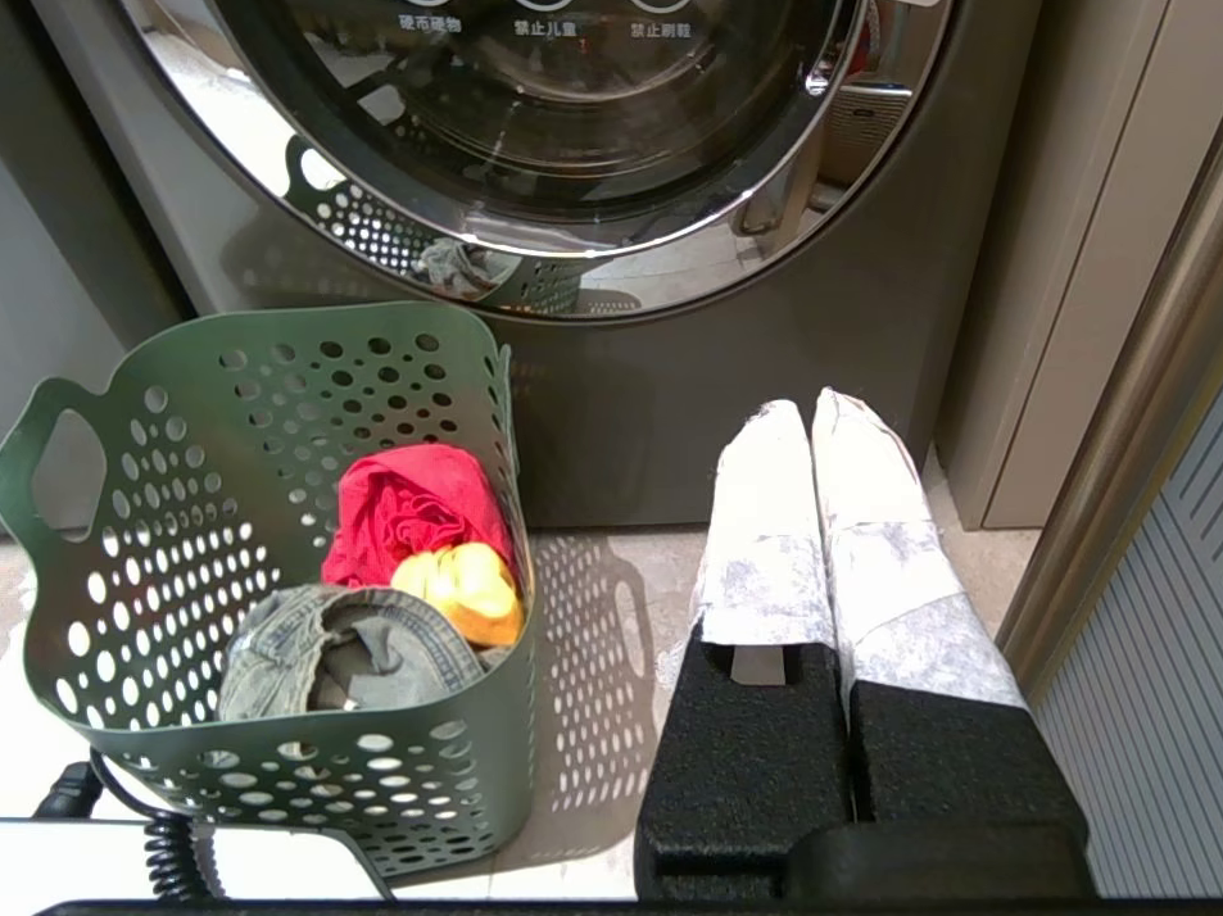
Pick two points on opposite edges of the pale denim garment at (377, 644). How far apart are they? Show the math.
Physical span: about 17.8 cm
Endpoints: (225, 656), (461, 638)
Span in the image = sqrt((461 - 225)^2 + (656 - 638)^2) = 237 px
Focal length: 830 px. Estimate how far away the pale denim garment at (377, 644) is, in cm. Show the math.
Distance = focal length * physical span / span in the image = 830 * 17.8 / 237 = 62.3 cm
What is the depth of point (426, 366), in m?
0.694
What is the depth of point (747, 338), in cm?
70.7
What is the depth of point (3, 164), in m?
0.595
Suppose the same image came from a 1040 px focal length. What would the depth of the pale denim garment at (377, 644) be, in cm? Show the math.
Distance = focal length * physical span / span in the image = 1040 * 17.8 / 237 = 78.1 cm
